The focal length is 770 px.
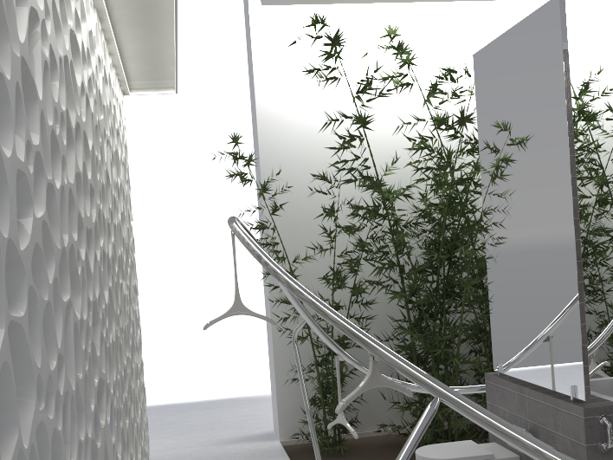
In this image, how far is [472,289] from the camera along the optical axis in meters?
7.30

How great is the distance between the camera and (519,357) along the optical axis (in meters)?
4.43

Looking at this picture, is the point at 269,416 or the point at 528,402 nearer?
the point at 528,402

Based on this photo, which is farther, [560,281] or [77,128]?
[560,281]

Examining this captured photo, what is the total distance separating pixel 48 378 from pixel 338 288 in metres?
5.48

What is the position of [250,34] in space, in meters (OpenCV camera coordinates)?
(-0.55, -1.92, 7.66)

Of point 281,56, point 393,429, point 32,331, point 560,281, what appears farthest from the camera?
point 281,56

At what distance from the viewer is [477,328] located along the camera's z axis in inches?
278

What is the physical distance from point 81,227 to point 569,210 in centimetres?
237

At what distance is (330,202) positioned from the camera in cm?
772

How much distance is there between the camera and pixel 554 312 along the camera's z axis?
3987 millimetres

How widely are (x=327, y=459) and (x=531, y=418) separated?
3.07m

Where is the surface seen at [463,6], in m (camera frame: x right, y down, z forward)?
(1.61, -2.29, 8.03)

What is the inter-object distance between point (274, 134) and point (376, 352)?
4861 millimetres

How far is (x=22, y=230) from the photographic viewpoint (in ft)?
5.40

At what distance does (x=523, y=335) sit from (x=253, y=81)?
4.31 meters

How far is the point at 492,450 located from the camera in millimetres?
4556

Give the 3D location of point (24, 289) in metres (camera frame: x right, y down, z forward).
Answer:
(-0.57, 0.12, 1.55)

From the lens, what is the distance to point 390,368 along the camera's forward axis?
305 inches

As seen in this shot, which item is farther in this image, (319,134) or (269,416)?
(269,416)

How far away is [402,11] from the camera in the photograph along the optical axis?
7923mm

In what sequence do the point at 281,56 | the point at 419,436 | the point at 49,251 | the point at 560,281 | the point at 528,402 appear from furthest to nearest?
1. the point at 281,56
2. the point at 528,402
3. the point at 560,281
4. the point at 419,436
5. the point at 49,251

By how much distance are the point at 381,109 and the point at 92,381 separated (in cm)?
577
